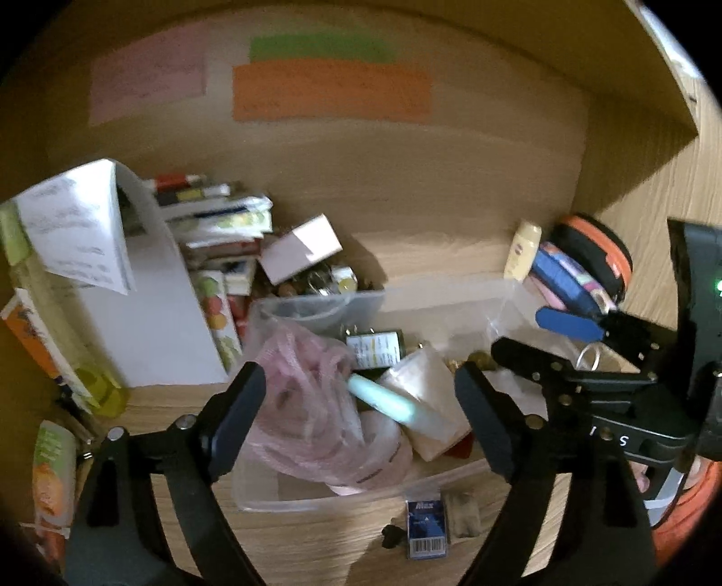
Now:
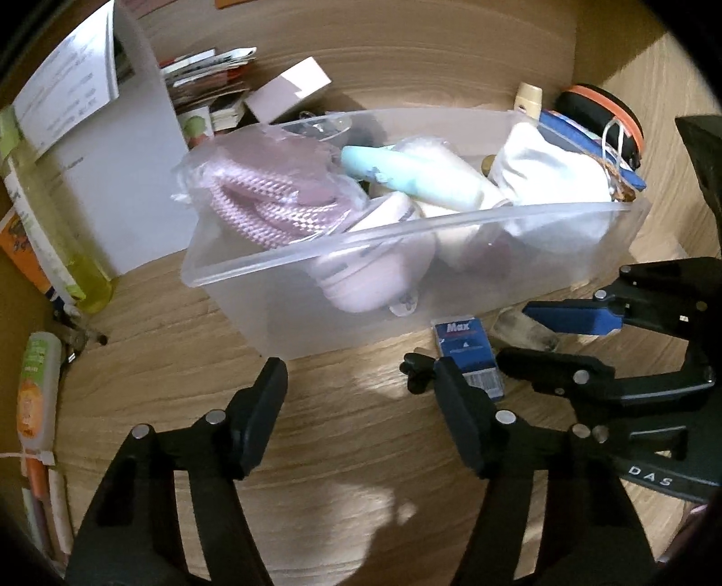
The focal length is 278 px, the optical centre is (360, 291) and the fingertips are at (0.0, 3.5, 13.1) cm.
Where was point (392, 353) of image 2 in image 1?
[370, 517]
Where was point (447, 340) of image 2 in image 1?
[415, 514]
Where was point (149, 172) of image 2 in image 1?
[166, 322]
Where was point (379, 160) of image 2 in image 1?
[378, 398]
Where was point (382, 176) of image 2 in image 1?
[379, 408]
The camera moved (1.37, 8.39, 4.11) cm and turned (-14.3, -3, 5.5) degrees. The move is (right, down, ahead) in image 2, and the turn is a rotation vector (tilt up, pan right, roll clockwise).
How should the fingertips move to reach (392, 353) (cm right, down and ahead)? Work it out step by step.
Match in image 1: (370, 517)
Lens distortion: too large to triangulate
Depth ≈ 13.9 cm
Right of the camera = (x - centre x) · depth / focal length = (392 - 360) · 13.9 / 278 = 1.6 cm
Down from the camera = (y - centre y) · depth / focal length = (353 - 291) · 13.9 / 278 = 3.1 cm
Offset = (right, down, depth) - fingertips = (1.6, 3.1, 13.9) - (0.0, 3.5, 13.1) = (1.6, -0.4, 0.8) cm
Would closing now pinch that exact spot? maybe
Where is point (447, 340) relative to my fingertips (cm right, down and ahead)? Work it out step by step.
Match in image 1: (415, 514)
Lens distortion: too large to triangulate
Depth ≈ 13.3 cm
Right of the camera ≈ 4.4 cm
Down from the camera ≈ 2.4 cm
Offset = (right, down, depth) - fingertips = (4.4, 2.4, 13.3) - (0.0, 3.5, 13.1) = (4.4, -1.1, 0.2) cm
Would closing now pinch that exact spot? maybe
